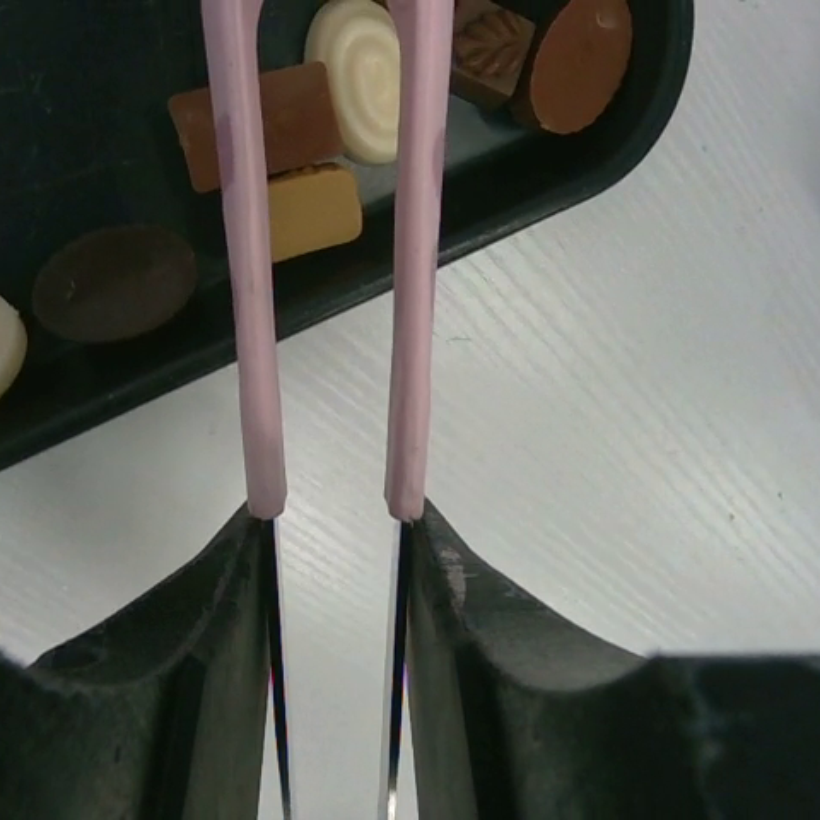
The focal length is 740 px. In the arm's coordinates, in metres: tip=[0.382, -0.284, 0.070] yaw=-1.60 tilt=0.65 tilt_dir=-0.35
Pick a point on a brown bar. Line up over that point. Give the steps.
Brown bar: at (298, 115)
Spot straight below the gripper: (289, 424)
Gap right in the image ≈ 0.001 m
Gap up in the image ≈ 0.078 m
Image right, in the arm's axes = (cos(yaw), sin(yaw)) = (cos(-1.60), sin(-1.60)) = (-0.029, -1.000)
Image up, in the arm's axes = (-sin(yaw), cos(yaw)) = (1.000, -0.029)
Move = gap right × image right + gap up × image up = 0.001 × (-0.029, -1.000) + 0.078 × (1.000, -0.029) = (0.078, -0.003) m
Goal = tip + move = (0.382, -0.284) + (0.078, -0.003) = (0.460, -0.287) m
Distance to move = √(0.078² + (-0.003)²) = 0.078 m
Already lined up (within 0.02 m)? 0.078 ≥ 0.02, so no
